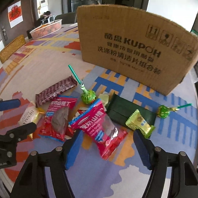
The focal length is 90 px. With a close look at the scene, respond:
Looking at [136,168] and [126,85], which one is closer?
[136,168]

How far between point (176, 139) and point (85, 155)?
6.76 inches

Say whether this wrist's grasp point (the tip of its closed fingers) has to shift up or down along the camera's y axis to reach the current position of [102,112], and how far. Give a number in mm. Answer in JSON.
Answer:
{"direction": "up", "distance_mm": 27}

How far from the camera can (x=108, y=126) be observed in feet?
0.384

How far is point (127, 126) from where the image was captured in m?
0.139

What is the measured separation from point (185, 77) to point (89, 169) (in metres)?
0.387

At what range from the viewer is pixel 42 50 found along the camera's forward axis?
312mm

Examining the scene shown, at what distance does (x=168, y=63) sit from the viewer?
115 mm

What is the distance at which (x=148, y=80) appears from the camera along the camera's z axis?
17.3 cm

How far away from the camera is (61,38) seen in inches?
14.51

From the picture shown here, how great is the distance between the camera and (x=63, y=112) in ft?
0.469

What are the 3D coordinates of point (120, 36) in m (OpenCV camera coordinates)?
(0.034, -0.107, 0.131)

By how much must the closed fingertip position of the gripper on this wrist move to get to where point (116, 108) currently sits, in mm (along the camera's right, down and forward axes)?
(14, -28, 26)

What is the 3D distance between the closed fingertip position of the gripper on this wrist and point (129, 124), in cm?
3.1

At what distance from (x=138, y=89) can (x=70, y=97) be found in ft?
0.447

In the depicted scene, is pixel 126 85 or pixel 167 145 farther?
pixel 126 85

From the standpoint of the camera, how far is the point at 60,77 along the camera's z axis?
211mm

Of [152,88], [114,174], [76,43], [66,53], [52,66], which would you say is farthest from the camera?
[76,43]

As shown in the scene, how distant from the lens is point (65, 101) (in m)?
0.153

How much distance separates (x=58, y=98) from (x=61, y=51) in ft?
0.725

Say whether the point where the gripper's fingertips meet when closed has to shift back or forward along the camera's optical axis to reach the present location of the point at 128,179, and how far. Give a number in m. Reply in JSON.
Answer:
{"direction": "back", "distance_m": 0.029}

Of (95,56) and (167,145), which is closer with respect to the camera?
(167,145)

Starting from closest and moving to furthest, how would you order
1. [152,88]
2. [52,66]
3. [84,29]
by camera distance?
1. [84,29]
2. [152,88]
3. [52,66]

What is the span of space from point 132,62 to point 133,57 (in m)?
0.013

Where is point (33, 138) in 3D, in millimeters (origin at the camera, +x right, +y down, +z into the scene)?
(-126, 70, 134)

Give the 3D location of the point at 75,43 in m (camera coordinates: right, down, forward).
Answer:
(-0.099, -0.220, 0.316)

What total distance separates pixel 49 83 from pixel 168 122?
0.275 meters
